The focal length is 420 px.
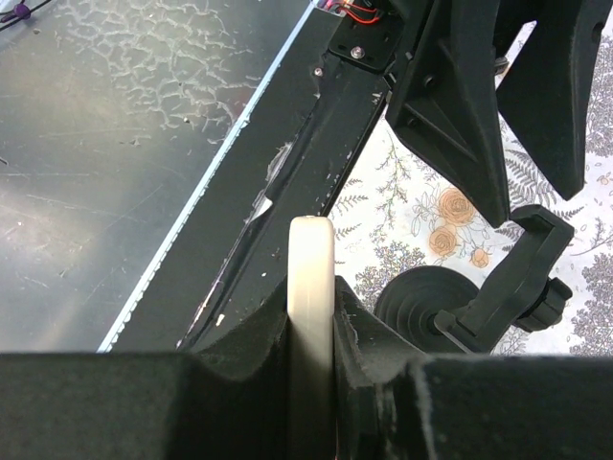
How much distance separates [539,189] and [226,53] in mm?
376

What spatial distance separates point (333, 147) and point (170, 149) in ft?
0.574

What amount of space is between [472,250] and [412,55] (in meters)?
0.256

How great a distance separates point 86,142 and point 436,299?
1.321ft

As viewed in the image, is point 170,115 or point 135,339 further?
point 170,115

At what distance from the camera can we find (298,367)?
10.1 cm

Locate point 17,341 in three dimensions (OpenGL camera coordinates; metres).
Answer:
(-0.278, -0.108, -0.401)

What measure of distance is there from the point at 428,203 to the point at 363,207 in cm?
6.7

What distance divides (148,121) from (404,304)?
1.099 feet

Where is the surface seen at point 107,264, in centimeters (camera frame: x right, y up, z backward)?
(-19.9, -3.5, -41.7)

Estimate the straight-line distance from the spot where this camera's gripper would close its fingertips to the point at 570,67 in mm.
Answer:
162

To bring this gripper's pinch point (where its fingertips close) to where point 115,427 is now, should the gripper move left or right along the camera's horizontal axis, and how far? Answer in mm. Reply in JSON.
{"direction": "left", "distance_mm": 17}

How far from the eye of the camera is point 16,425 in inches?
1.23

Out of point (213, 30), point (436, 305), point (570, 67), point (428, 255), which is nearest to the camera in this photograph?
point (570, 67)

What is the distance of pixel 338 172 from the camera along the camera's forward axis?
436 millimetres

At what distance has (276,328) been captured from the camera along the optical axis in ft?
0.308

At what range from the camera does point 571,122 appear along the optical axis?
202 millimetres

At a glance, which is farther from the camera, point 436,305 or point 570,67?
point 436,305

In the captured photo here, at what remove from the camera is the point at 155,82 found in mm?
473

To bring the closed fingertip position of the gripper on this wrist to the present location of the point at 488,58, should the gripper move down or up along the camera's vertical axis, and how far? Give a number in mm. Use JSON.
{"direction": "up", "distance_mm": 94}

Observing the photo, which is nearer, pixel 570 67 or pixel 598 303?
pixel 570 67

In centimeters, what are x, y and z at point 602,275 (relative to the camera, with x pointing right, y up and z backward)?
(29.2, -4.5, -39.7)

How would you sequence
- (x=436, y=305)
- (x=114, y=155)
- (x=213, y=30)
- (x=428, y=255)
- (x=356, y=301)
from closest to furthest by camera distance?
(x=356, y=301)
(x=436, y=305)
(x=428, y=255)
(x=114, y=155)
(x=213, y=30)

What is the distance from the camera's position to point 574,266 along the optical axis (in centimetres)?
40.0

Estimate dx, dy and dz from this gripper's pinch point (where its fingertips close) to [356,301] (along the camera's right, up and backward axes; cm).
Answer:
(1.1, 0.0, 3.4)

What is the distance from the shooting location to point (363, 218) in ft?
1.387

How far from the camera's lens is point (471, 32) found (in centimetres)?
16.8
